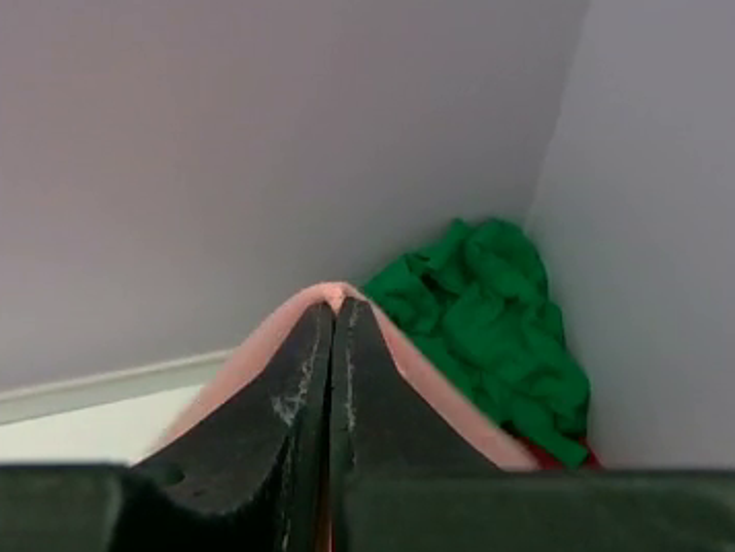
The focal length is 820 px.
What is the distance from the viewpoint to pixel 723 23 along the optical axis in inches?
18.68

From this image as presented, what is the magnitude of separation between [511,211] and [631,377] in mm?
193

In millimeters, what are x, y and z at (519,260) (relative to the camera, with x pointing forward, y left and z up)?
(759, -141, 15)

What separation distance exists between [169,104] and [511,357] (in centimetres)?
36.8

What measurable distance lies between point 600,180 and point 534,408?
0.213 m

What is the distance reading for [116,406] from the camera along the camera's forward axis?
74.4 centimetres

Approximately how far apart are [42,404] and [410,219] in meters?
0.372

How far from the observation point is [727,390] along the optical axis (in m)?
0.544

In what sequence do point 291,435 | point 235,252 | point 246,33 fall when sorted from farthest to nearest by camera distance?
point 235,252
point 246,33
point 291,435

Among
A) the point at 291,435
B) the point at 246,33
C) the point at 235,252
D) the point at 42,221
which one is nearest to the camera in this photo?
the point at 291,435

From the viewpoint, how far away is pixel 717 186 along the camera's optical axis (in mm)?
513

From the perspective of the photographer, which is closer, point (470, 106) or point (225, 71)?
point (225, 71)

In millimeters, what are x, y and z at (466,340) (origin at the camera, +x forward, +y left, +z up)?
(744, -89, -58)

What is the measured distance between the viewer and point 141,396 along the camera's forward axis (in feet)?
2.469

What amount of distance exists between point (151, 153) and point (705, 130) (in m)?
0.386

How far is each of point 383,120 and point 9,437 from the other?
425 mm

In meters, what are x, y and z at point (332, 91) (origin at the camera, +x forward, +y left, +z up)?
(0.604, 0.026, 0.139)

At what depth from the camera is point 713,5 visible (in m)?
0.479

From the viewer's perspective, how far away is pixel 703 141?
1.693ft

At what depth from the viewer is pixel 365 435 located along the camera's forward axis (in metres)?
0.086

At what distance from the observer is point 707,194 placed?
523 millimetres

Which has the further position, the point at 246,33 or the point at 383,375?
the point at 246,33

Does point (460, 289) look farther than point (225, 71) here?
Yes
